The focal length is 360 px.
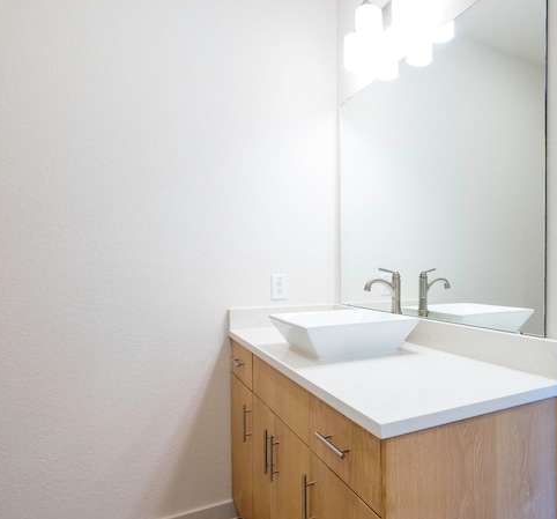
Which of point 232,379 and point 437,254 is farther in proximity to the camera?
point 232,379

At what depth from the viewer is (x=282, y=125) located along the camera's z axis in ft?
5.86

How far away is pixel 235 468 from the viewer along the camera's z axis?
1.57 meters

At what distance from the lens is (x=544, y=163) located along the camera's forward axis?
0.99m

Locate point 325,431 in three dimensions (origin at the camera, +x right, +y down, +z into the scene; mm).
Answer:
(112, 414, 850)

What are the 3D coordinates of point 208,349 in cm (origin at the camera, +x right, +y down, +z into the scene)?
(-31, 41, 160)

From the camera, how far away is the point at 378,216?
1648mm

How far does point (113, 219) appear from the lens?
1458 mm

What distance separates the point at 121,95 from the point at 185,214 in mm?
528

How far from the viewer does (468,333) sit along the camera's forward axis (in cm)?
116

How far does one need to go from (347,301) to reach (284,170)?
708mm

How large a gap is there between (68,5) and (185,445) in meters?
1.83

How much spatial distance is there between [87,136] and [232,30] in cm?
82

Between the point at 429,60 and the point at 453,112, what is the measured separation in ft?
0.78

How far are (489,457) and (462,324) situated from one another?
509mm

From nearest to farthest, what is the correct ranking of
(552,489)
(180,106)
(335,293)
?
(552,489)
(180,106)
(335,293)

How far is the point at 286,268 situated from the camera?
69.5 inches

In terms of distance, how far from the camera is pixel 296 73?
6.02 feet

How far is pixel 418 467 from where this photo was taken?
0.69m

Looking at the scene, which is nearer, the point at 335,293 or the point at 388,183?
the point at 388,183

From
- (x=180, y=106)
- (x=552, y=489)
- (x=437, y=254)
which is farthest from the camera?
(x=180, y=106)

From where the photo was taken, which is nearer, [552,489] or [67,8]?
[552,489]

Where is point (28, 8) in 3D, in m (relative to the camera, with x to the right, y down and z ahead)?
(-0.92, -0.92, 1.37)
